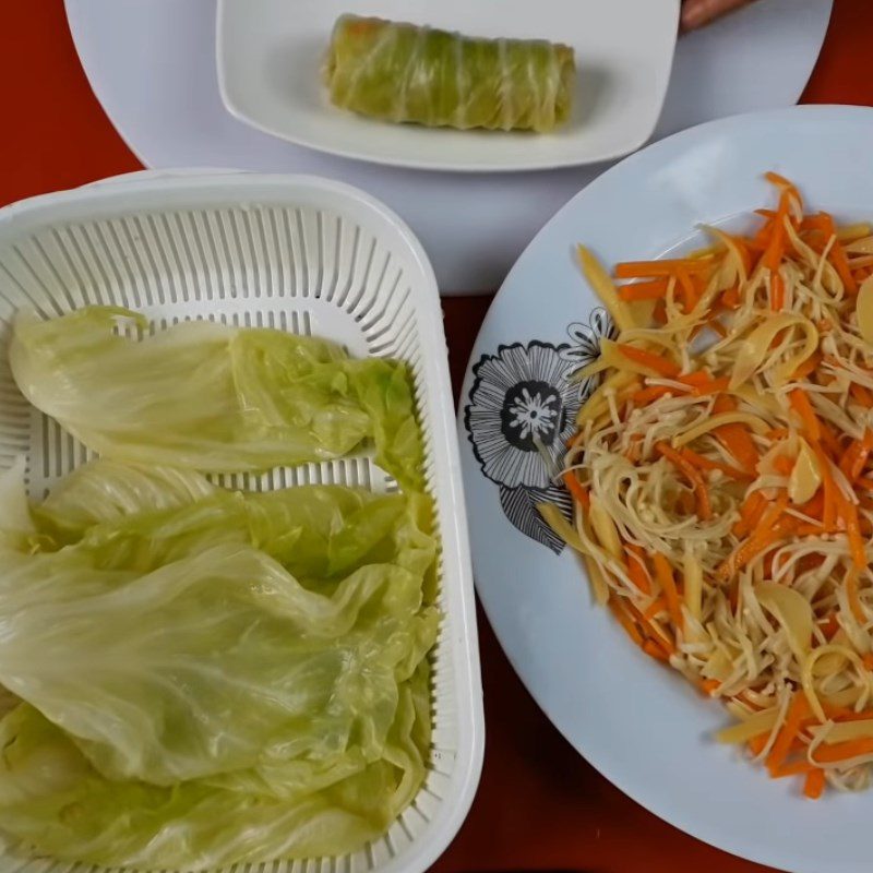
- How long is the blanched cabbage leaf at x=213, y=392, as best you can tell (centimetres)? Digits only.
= 15.5
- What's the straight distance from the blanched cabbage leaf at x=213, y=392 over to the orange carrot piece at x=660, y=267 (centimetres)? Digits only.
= 17.9
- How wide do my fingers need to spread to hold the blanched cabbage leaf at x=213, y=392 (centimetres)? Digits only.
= 5.5
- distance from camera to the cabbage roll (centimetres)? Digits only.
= 54.2
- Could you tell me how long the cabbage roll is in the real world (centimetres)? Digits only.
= 9.9
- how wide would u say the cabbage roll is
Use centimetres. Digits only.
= 3.7
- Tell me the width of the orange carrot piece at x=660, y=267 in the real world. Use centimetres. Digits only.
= 0.6
